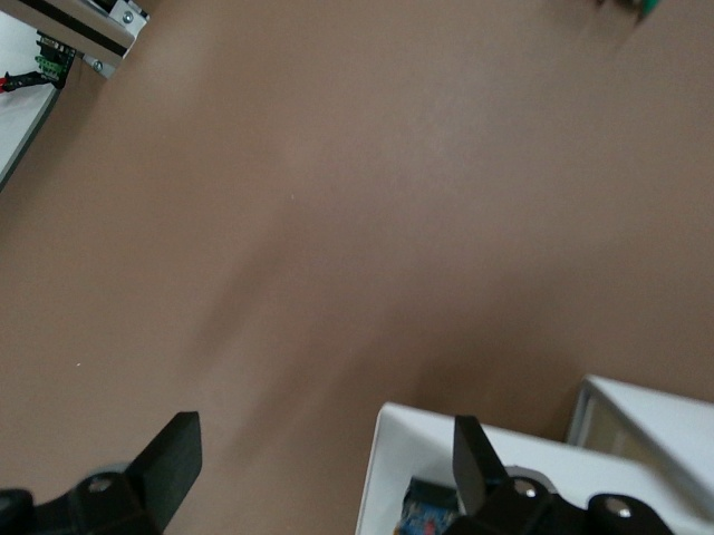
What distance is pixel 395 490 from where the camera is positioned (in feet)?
0.92

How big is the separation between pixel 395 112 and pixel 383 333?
0.718ft

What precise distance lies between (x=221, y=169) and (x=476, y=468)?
41.0cm

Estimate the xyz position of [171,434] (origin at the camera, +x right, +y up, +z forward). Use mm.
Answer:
(-58, -50, 131)

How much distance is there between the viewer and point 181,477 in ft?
0.44

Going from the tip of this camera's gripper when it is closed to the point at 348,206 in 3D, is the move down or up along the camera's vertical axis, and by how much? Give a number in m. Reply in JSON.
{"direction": "up", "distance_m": 0.122}

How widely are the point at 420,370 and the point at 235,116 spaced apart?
32.1 cm

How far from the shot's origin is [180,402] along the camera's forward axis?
19.18 inches

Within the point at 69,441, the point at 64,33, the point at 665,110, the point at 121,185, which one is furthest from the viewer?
the point at 69,441

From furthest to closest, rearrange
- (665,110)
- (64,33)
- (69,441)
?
(69,441)
(64,33)
(665,110)

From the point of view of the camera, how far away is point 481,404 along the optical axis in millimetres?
428

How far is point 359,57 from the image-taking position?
1.367 ft

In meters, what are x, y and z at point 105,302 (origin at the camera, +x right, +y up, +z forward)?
(-0.292, -0.038, 0.491)

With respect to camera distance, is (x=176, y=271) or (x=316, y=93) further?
(x=176, y=271)

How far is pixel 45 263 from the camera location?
0.50 meters

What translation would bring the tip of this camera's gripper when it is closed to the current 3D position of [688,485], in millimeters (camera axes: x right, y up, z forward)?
(195, -61, 76)

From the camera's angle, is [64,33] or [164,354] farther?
[164,354]

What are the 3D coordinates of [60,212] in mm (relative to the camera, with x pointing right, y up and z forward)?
(-343, 65, 491)

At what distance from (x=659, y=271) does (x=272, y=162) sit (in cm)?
38.2

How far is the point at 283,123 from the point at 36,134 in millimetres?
294

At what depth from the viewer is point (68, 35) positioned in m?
0.40

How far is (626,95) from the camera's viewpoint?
37.9cm

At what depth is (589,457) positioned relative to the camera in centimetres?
26.9

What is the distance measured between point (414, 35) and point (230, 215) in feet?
0.84

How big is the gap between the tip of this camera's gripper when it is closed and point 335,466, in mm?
335

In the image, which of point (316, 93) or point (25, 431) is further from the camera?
point (25, 431)

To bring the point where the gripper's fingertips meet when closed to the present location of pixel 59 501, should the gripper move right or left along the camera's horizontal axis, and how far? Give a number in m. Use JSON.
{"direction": "left", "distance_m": 0.063}
